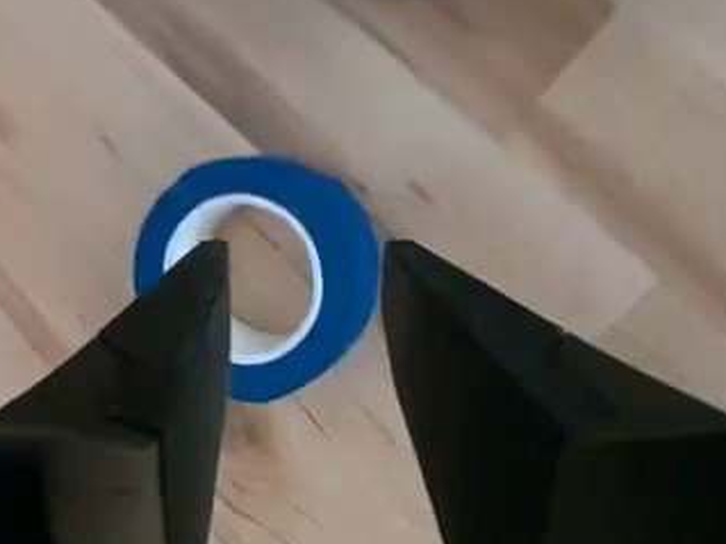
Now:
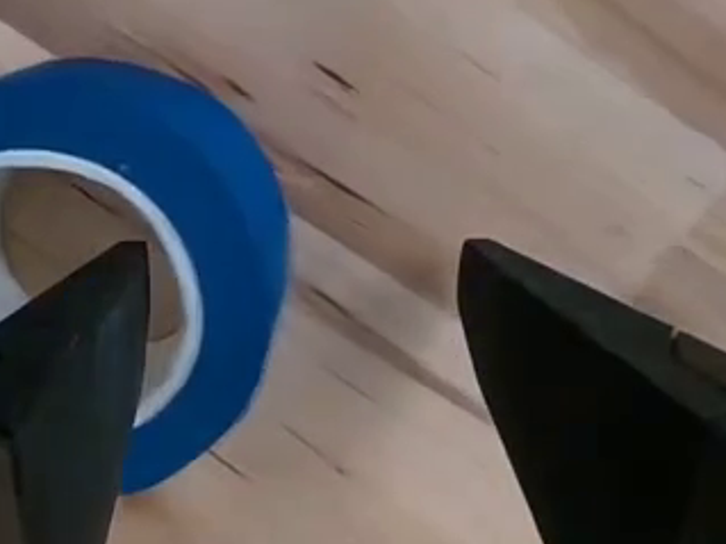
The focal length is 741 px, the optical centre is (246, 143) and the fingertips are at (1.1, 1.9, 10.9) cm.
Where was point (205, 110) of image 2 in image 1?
[342, 194]
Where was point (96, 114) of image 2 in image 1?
[287, 185]
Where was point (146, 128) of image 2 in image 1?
[310, 196]
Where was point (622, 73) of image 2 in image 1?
[589, 213]
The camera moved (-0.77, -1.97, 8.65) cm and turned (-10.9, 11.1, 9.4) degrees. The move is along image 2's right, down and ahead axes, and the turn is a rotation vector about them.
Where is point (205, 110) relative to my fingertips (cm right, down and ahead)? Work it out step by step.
Same point in image 1: (342, 194)
Lens distortion: small
With the camera's turn undone = (342, 194) rotated by (10.9, -11.1, -9.4) degrees = (194, 48)
Disparity in y = 48 - 110 = -62 px
Pixels from centre = 48 - 143 = -95 px
Depth = (focal length * move down - pixels from centre * move ahead) / disparity = (741 * (-1.97) - (-95) * 8.65) / (-62) = (-1459.77 - (-821.75)) / (-62) = -638.02 / (-62) = 10.3 cm
Right of the camera = (x - centre x) * depth / focal length = (205 - 246) * 10.3 / 741 = -0.6 cm
Down from the camera = (y - centre y) * depth / focal length = (110 - 143) * 10.3 / 741 = -0.5 cm
Offset = (right, down, depth) - fingertips = (-0.6, -0.5, 10.3) - (1.1, 1.9, 10.9) = (-1.7, -2.4, -0.6) cm
Would closing now pinch that exact spot? no
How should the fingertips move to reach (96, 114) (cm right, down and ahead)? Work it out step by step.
Same point in image 1: (287, 185)
Lens distortion: small
With the camera's turn undone = (287, 185) rotated by (10.9, -11.1, -9.4) degrees = (137, 48)
Disparity in y = 48 - 114 = -66 px
Pixels from centre = 48 - 143 = -95 px
Depth = (focal length * move down - pixels from centre * move ahead) / disparity = (741 * (-1.97) - (-95) * 8.65) / (-66) = (-1459.77 - (-821.75)) / (-66) = -638.02 / (-66) = 9.7 cm
Right of the camera = (x - centre x) * depth / focal length = (96 - 246) * 9.7 / 741 = -2.0 cm
Down from the camera = (y - centre y) * depth / focal length = (114 - 143) * 9.7 / 741 = -0.4 cm
Offset = (right, down, depth) - fingertips = (-2.0, -0.4, 9.7) - (1.1, 1.9, 10.9) = (-3.1, -2.3, -1.2) cm
Would closing now pinch that exact spot? no
